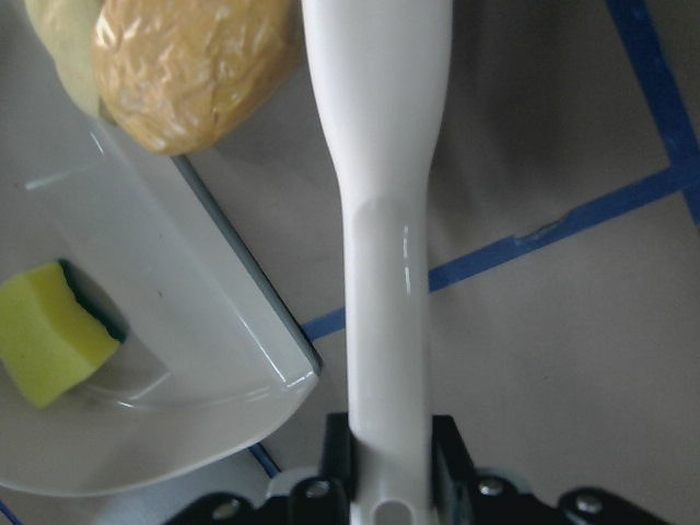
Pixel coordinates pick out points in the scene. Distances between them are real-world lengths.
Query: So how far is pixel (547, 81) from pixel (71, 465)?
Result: approx. 0.270 m
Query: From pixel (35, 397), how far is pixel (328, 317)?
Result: approx. 0.157 m
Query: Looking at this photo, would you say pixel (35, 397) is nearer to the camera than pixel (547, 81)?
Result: no
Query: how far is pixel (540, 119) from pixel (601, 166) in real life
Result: approx. 0.028 m
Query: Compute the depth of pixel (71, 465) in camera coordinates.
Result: approx. 0.244 m
